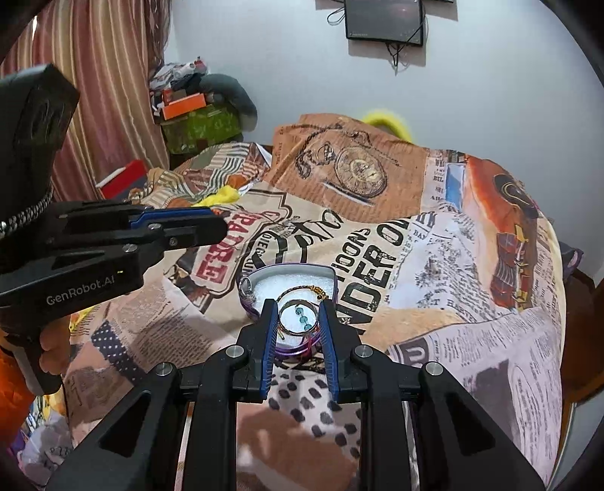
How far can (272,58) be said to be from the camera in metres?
1.11

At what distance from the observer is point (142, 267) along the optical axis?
0.08m

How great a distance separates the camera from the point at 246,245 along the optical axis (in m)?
0.31

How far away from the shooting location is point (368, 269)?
27.2 cm

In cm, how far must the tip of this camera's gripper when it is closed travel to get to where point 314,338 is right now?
8.0

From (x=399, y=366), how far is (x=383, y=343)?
12.8cm

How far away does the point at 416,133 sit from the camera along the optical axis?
3.414ft

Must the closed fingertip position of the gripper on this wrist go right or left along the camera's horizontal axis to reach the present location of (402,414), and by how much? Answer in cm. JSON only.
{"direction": "right", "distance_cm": 3.0}

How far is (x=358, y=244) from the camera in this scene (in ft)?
0.96

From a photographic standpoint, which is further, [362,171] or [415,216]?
[362,171]

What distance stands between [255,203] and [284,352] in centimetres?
36.1

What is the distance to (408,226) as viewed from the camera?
313mm

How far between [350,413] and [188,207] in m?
0.18

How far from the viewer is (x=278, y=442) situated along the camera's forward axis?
121mm

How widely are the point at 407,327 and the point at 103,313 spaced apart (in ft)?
1.27

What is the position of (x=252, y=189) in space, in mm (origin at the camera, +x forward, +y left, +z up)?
(497, 92, 134)

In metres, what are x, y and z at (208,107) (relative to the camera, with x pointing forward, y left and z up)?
(1.250, 0.566, 0.935)

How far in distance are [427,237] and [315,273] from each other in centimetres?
18.9

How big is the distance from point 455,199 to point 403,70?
903 mm

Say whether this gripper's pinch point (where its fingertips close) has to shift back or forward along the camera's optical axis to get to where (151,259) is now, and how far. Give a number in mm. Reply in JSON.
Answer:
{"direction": "back", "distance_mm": 38}

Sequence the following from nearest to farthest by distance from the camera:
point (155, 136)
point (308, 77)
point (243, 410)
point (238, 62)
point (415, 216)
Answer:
point (243, 410)
point (415, 216)
point (308, 77)
point (238, 62)
point (155, 136)

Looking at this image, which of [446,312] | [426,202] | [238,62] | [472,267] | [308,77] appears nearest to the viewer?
[446,312]

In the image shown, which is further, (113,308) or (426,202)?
(426,202)

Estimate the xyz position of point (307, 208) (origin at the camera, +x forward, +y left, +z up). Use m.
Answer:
(0.465, -0.026, 0.084)

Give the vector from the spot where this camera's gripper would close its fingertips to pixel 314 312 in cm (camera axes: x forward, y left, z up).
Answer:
(8.8, -1.8, -2.3)

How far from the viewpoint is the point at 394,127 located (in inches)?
42.19

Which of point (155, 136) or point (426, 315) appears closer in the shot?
point (426, 315)
